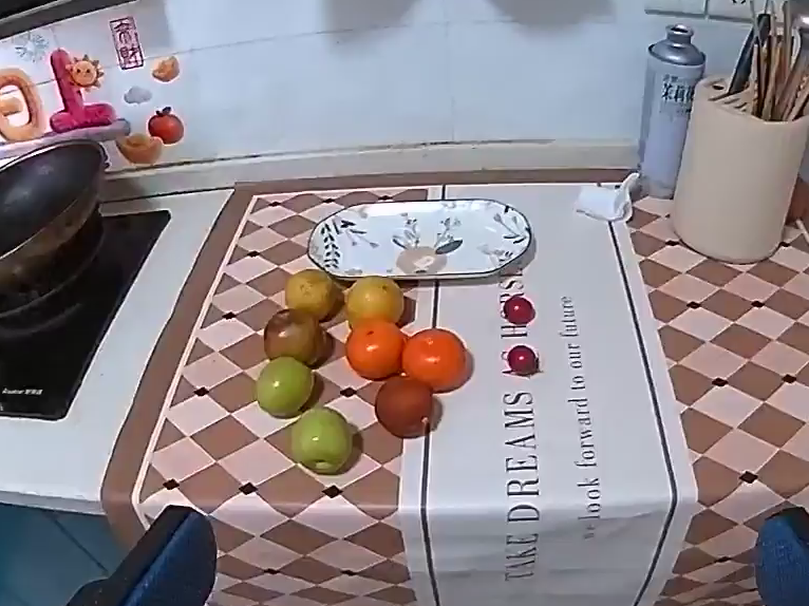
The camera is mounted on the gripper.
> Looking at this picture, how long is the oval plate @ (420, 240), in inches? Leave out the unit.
11.2
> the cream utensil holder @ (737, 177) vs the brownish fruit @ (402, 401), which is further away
cream utensil holder
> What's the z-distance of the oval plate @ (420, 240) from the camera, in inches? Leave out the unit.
32.7
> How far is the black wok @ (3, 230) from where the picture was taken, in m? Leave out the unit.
0.774
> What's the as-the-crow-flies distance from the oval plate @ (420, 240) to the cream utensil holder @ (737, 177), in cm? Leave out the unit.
40.3
